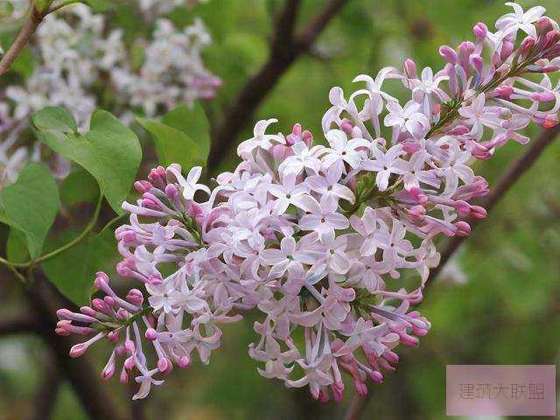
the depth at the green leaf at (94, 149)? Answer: Estimated at 51.3 cm.
